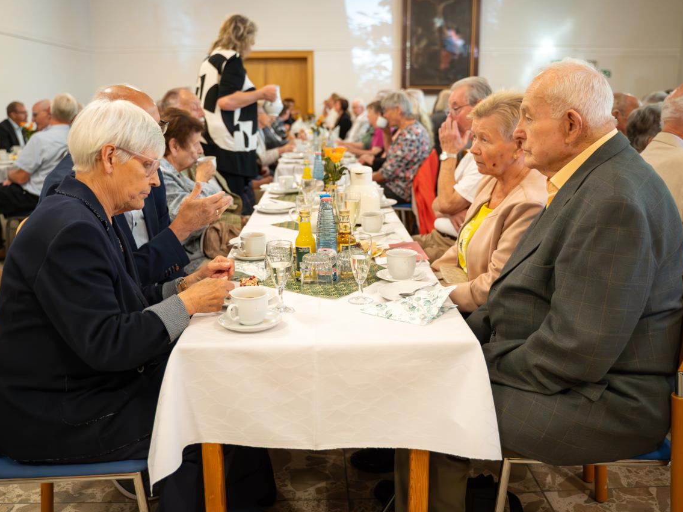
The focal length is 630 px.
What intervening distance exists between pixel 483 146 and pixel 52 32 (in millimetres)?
10116

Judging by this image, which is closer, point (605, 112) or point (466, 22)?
point (605, 112)

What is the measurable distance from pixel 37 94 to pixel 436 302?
978 centimetres

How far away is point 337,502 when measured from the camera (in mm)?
2123

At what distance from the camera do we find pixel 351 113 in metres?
11.5

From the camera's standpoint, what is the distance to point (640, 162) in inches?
61.8

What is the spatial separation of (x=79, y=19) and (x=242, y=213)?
8477 mm

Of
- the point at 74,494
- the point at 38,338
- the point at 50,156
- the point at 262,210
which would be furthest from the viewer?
the point at 50,156

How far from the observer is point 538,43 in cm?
1195

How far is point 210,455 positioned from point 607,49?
12505mm

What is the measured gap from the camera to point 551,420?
1.54 m

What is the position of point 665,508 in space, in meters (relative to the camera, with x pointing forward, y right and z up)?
(2.12, 1.08, -0.84)

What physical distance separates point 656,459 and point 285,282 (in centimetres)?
106

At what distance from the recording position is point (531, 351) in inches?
61.6

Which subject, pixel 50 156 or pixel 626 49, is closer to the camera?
pixel 50 156

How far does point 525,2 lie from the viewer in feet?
38.6

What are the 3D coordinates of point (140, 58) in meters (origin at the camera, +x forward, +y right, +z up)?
(11.89, -3.83, 3.77)

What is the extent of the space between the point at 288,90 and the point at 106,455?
11468mm

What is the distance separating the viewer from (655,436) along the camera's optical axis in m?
1.58

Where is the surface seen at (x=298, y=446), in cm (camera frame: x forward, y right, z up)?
(154, -11, -47)

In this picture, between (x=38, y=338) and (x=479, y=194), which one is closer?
(x=38, y=338)

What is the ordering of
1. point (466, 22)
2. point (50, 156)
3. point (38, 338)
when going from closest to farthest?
1. point (38, 338)
2. point (50, 156)
3. point (466, 22)

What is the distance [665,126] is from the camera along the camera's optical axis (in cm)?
275
